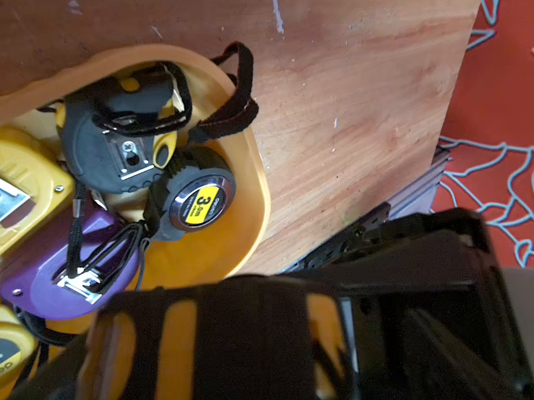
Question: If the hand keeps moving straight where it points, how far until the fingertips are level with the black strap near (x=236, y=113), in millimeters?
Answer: 95 millimeters or so.

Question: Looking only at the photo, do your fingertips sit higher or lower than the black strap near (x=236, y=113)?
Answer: In the photo, the fingertips appear lower than the black strap near (x=236, y=113).

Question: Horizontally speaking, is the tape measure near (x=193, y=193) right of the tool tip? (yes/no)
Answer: No.

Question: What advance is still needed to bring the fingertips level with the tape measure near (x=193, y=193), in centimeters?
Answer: About 10.6 centimeters.

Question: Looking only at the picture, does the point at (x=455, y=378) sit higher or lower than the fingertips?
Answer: In the picture, the point at (x=455, y=378) appears lower than the fingertips.

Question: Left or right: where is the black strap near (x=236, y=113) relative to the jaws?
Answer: Should be left.

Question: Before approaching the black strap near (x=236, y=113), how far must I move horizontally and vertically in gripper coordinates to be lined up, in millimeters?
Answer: Go 13 millimeters left and 37 millimeters up.

